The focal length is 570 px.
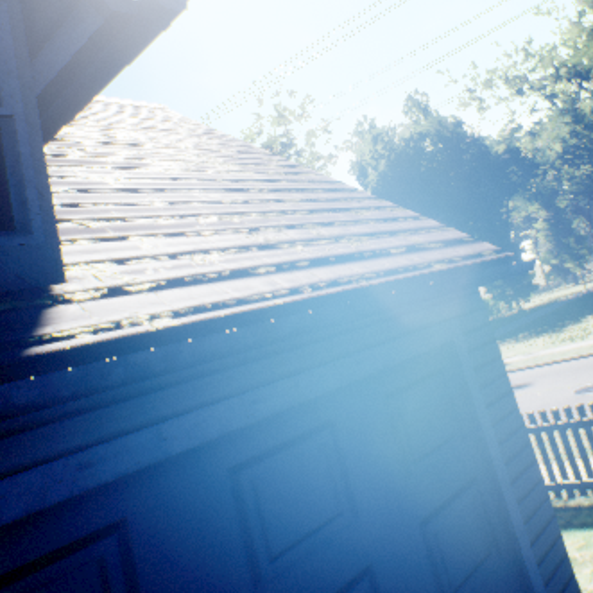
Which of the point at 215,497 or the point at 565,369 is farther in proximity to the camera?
the point at 565,369

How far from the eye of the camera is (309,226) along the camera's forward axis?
17.3 ft

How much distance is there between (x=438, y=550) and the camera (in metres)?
4.52

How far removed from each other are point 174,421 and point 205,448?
0.87ft

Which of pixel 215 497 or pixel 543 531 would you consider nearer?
pixel 215 497

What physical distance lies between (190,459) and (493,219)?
64.8 metres

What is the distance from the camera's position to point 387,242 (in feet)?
17.6

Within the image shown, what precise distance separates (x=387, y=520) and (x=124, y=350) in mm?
2317

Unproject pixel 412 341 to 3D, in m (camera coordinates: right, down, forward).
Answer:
(1.00, 0.34, 4.87)

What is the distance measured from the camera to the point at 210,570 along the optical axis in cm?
333

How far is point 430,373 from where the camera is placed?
5.01 metres

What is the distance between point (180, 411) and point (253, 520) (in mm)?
771

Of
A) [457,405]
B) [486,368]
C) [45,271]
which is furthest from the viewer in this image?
[486,368]

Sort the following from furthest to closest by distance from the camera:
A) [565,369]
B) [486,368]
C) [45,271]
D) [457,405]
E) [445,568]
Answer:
1. [565,369]
2. [486,368]
3. [457,405]
4. [445,568]
5. [45,271]

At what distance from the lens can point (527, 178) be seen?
6042 centimetres

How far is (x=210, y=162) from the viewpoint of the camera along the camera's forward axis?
6874 mm

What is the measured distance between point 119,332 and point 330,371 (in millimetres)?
1663

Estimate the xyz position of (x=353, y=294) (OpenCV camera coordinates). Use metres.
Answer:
(0.43, -0.04, 4.18)

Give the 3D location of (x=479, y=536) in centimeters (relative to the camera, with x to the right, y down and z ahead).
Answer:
(150, 186, 489)

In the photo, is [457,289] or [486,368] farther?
[486,368]

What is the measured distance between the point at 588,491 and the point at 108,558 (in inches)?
298

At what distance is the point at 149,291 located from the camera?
11.2 feet

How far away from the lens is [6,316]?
287cm
